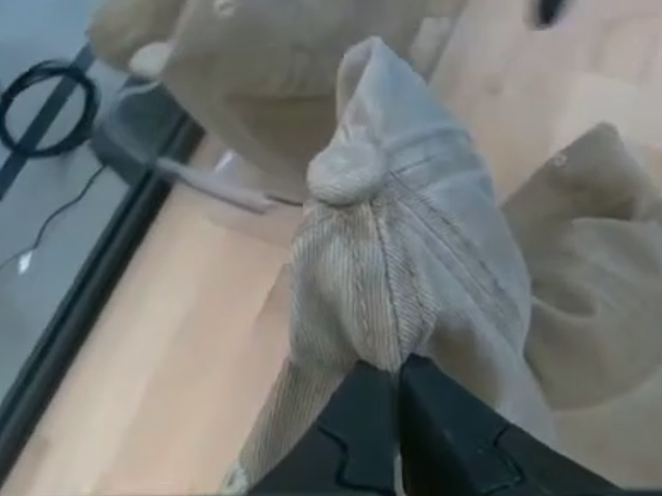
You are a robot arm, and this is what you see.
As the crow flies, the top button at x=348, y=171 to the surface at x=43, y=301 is 60.5 inches.
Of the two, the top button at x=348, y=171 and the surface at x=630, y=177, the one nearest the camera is the top button at x=348, y=171.
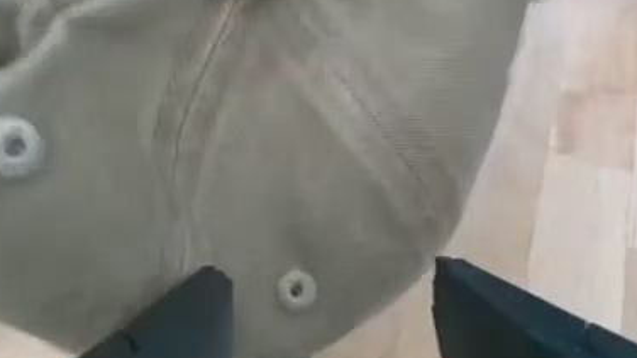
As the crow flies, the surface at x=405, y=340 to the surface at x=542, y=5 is 11.0 inches.
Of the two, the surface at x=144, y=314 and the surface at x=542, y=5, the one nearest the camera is the surface at x=144, y=314.
